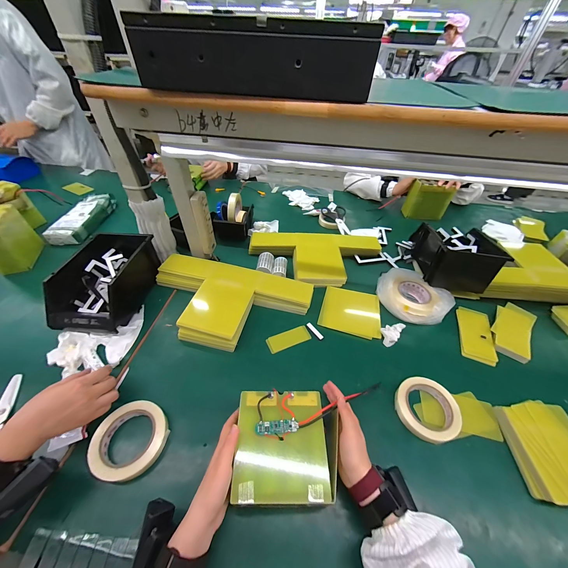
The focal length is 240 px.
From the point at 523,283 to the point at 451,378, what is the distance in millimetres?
395

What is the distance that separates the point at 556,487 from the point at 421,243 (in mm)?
572

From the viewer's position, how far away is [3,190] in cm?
75.9

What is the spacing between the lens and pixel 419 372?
0.525 metres

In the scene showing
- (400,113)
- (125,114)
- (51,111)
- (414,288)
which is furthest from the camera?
(51,111)

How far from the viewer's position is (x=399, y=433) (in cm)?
44.3

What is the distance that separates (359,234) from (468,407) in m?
0.586

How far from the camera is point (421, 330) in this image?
23.40 inches

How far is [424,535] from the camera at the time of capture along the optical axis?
287 millimetres

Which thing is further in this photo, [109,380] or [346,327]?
[346,327]

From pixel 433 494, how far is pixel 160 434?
455 millimetres

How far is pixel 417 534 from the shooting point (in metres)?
0.288

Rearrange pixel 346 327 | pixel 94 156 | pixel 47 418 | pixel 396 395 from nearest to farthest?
pixel 47 418
pixel 396 395
pixel 346 327
pixel 94 156

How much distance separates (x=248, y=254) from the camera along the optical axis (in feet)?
2.585

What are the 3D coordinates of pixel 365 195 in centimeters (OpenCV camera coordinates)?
(35.5, -38.5, 103.8)

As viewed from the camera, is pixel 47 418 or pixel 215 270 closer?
pixel 47 418

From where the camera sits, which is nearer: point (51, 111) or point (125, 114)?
point (125, 114)

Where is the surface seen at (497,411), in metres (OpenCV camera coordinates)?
(0.411, 0.245, 0.459)

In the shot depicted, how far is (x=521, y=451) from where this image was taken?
411 mm

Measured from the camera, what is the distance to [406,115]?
11.96 inches

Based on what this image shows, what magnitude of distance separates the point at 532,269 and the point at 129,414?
104.5 cm

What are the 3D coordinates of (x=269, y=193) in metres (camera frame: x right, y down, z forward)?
(-0.068, -0.415, 1.090)

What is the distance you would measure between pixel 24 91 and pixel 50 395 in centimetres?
149.9
